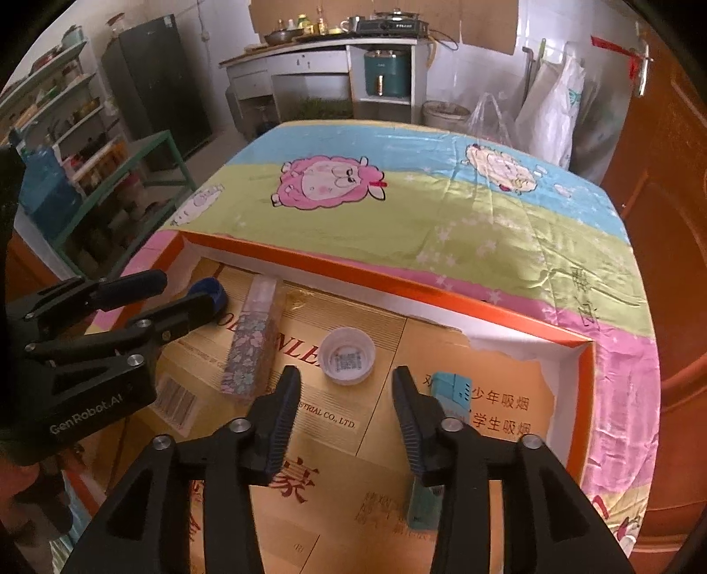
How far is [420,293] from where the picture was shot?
140mm

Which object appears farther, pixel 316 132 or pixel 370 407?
pixel 316 132

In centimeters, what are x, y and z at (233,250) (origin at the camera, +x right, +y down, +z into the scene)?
(-8.2, -3.7, 17.8)

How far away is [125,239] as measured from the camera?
1.159 m

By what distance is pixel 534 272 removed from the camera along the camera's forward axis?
6.81 inches

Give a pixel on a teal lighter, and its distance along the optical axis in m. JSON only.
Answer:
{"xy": [453, 395], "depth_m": 0.122}

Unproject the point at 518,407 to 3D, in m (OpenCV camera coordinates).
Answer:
(0.094, 0.058, 0.122)

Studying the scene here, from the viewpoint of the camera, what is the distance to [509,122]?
940mm

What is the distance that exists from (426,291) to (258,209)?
18.3cm

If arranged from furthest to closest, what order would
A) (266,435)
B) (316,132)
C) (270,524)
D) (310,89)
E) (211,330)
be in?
(310,89) → (316,132) → (211,330) → (270,524) → (266,435)

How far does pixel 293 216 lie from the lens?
228 millimetres

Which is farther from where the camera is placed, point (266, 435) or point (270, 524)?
point (270, 524)

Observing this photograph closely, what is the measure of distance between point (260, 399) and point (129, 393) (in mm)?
50

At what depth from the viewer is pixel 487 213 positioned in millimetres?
210

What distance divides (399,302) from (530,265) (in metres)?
0.119

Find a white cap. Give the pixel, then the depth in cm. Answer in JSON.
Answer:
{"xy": [347, 356], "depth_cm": 14.8}

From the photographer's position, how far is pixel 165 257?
180 mm

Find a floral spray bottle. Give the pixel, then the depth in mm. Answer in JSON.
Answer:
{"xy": [252, 342], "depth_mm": 137}

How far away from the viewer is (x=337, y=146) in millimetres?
299

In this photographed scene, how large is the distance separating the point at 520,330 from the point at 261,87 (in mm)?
1827
